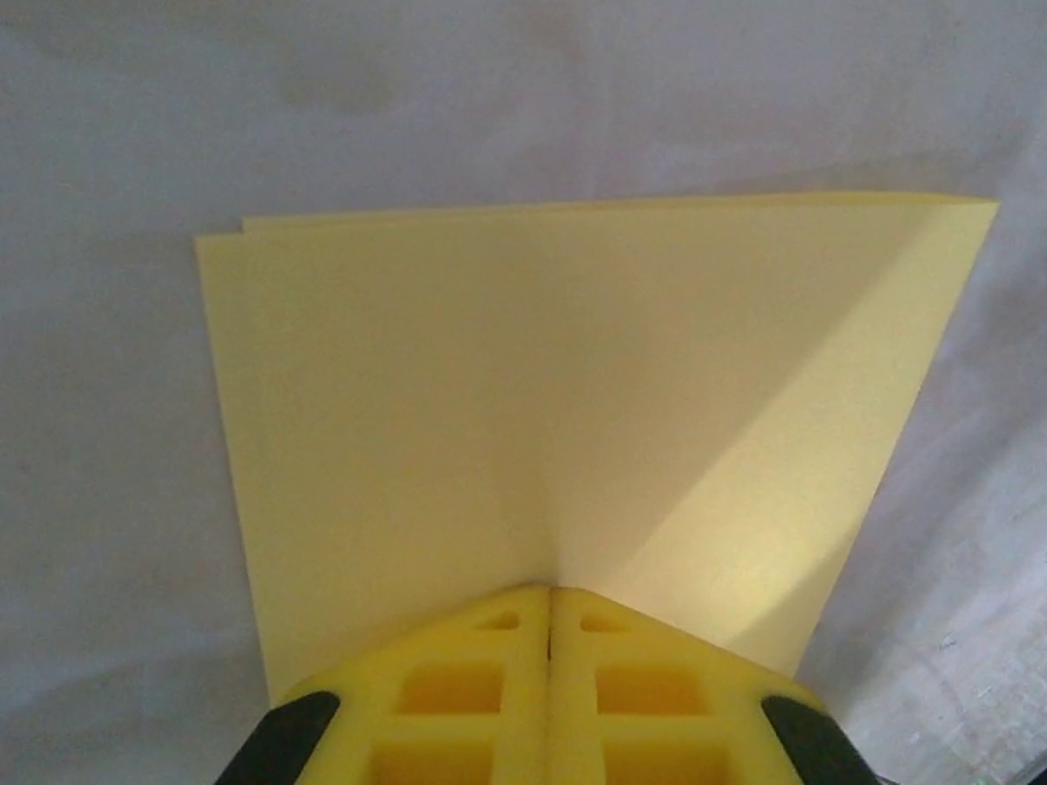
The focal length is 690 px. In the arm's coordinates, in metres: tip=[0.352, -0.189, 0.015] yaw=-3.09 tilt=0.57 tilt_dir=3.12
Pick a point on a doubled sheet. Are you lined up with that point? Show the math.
Doubled sheet: pixel (573, 405)
Going straight down, the gripper lands at: (546, 618)
Offset right in the image ≈ 0.003 m
Offset up in the image ≈ 0.034 m
Image right, in the arm's axes = (cos(yaw), sin(yaw)) = (cos(-3.09), sin(-3.09)) = (-0.999, -0.052)
Image up, in the arm's axes = (-sin(yaw), cos(yaw)) = (0.052, -0.999)
Move = offset right × image right + offset up × image up = 0.003 × (-0.999, -0.052) + 0.034 × (0.052, -0.999) = (-0.001, -0.034) m
New position = tip + move = (0.352, -0.189) + (-0.001, -0.034) = (0.351, -0.223) m
Length of the move = √((-0.001)² + (-0.034)²) = 0.034 m
Lined up (within 0.02 m)? 0.034 ≥ 0.02, so no
